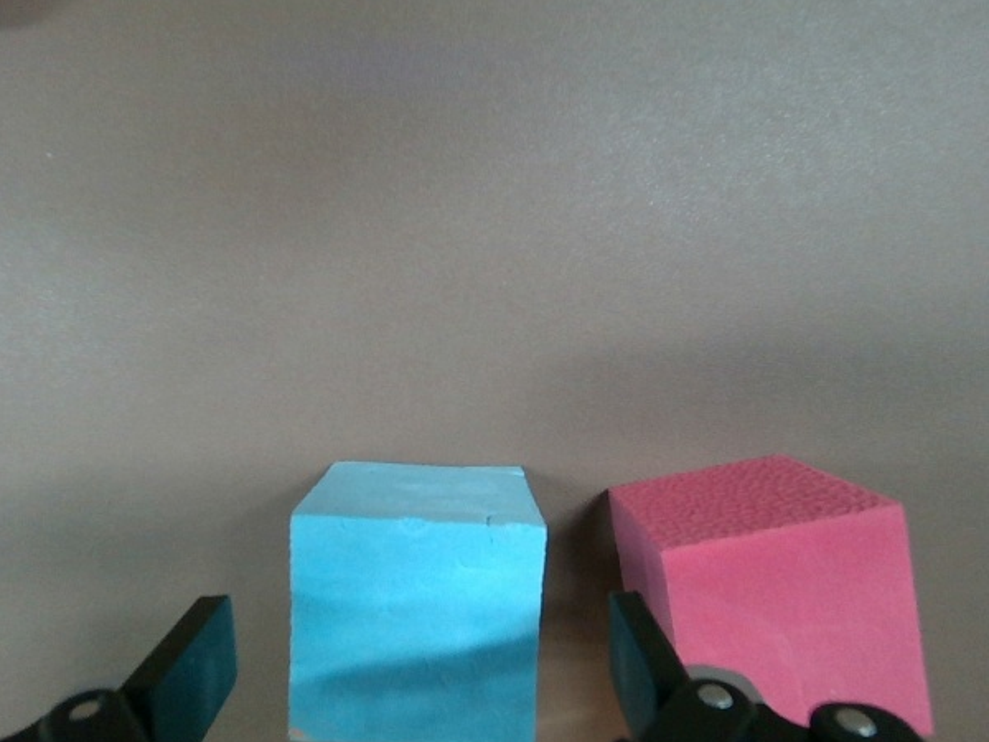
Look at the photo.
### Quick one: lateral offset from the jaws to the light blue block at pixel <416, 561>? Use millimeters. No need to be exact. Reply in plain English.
For the light blue block at pixel <416, 561>: 1 millimetre to the left.

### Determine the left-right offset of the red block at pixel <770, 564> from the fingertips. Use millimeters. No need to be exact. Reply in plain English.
85 millimetres to the right to line up with the red block at pixel <770, 564>.

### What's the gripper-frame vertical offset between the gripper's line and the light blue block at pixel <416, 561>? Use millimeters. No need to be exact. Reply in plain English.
Roughly 15 millimetres up.

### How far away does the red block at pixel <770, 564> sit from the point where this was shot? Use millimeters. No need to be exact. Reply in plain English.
It's about 154 millimetres away.

